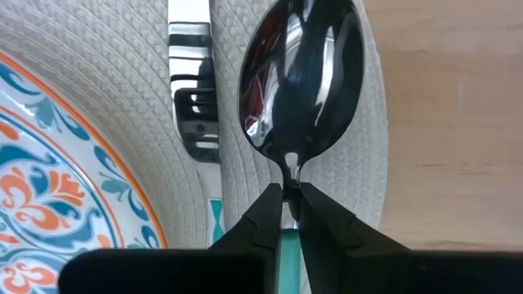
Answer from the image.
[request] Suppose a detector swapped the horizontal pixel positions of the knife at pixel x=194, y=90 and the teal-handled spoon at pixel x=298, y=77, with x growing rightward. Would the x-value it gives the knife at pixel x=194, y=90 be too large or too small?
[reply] Too large.
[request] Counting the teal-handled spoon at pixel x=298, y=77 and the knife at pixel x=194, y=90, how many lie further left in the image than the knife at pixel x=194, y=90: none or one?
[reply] None.
